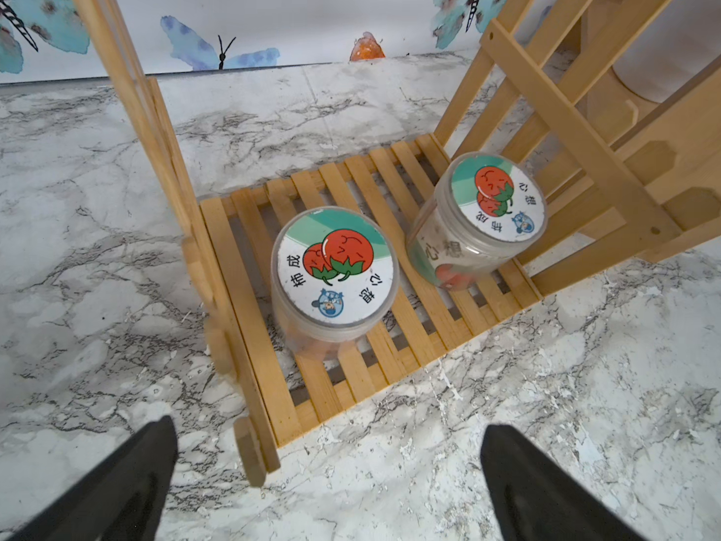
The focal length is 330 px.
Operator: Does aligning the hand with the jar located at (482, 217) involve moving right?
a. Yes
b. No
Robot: a.
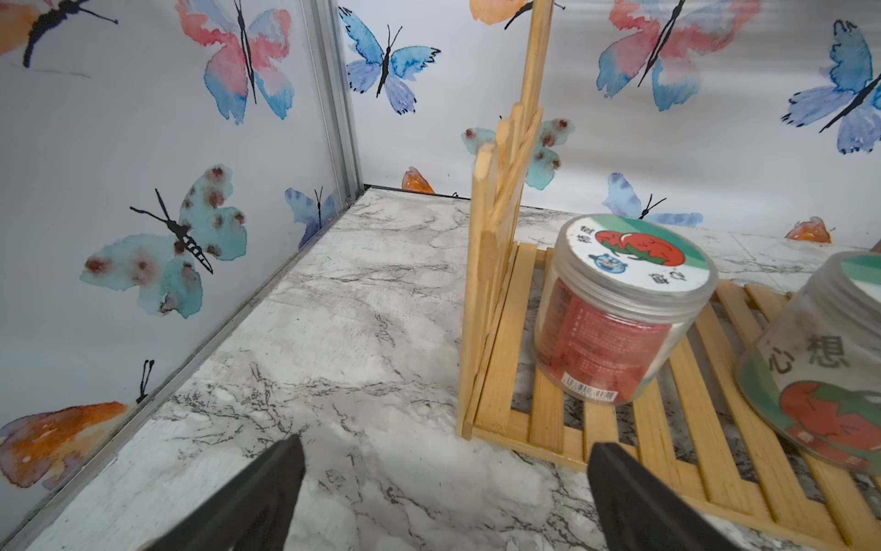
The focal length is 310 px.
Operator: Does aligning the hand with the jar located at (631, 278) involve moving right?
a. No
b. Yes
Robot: b.
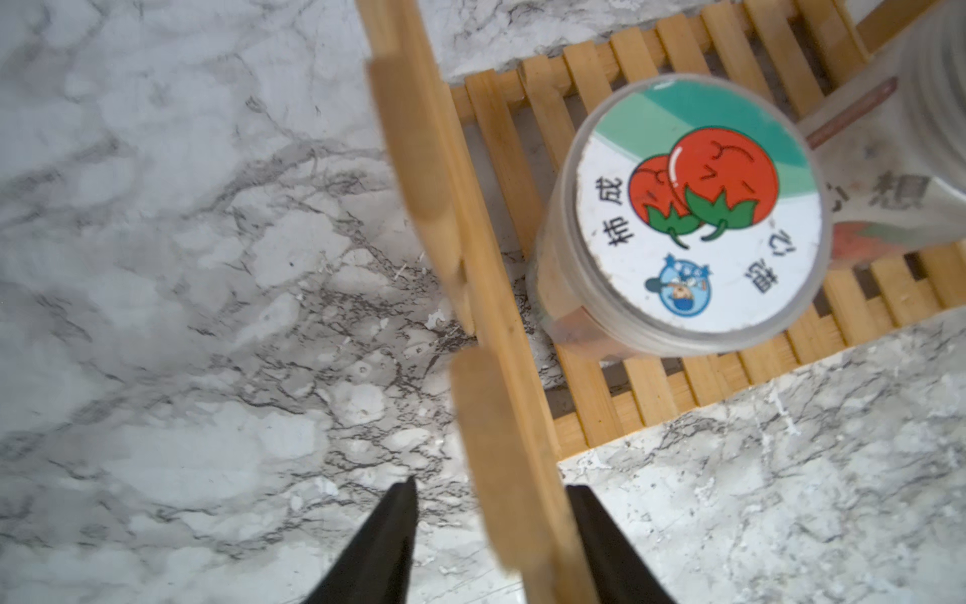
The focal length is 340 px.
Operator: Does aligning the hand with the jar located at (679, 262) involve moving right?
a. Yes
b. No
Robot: a.
